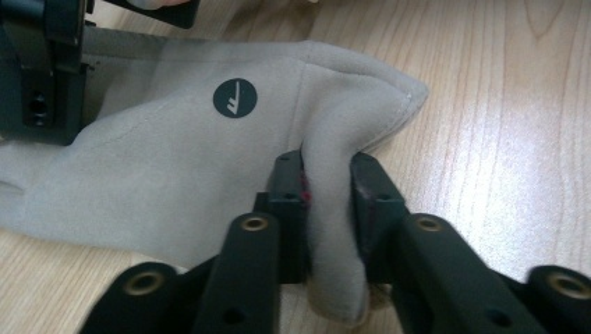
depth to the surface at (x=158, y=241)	10 centimetres
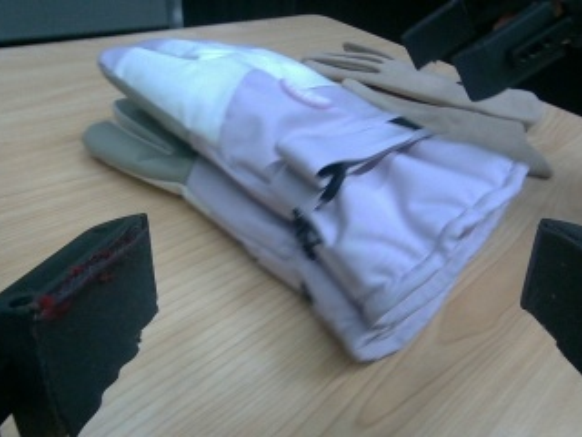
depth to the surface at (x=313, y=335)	18 centimetres
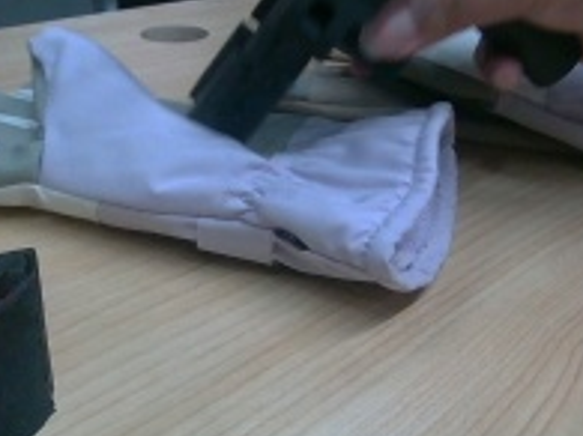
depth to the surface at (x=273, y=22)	22 centimetres
